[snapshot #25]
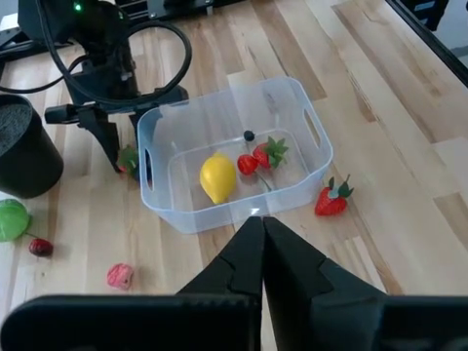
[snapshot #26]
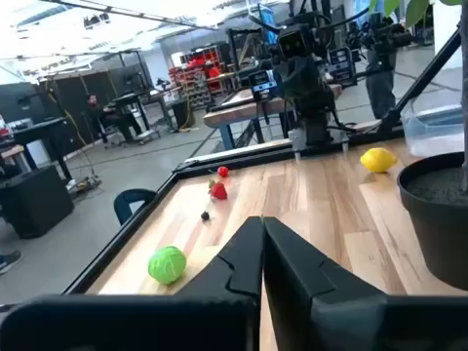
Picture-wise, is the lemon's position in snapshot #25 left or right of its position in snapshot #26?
left
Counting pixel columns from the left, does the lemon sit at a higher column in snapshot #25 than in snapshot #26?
no
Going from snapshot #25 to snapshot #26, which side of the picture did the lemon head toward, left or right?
right
